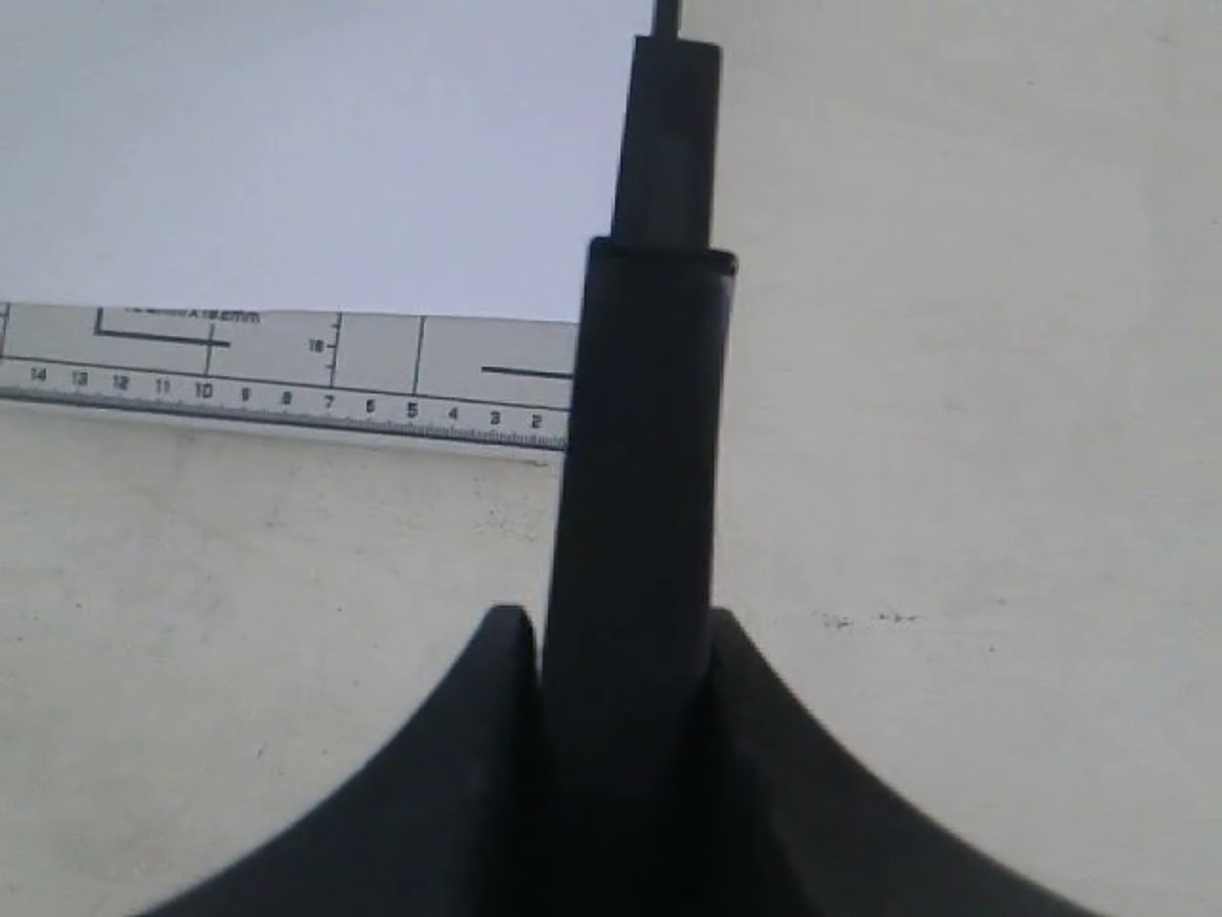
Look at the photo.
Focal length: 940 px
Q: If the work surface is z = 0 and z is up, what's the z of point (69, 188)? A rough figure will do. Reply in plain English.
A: Its height is 4 centimeters.
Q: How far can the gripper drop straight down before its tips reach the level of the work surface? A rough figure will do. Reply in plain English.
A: The drop is 14 centimeters.
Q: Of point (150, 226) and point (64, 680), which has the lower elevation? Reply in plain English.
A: It's point (64, 680).
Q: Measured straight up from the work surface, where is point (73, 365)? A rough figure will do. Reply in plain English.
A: Its height is 4 centimeters.
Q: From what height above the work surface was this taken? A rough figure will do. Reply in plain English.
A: The camera is at 26 centimeters.
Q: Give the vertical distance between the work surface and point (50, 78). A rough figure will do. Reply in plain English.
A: It's 4 centimeters up.
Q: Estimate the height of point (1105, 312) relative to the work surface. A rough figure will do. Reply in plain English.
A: Its height is 0 centimeters.
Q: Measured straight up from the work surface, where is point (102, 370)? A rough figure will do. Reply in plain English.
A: Its height is 4 centimeters.
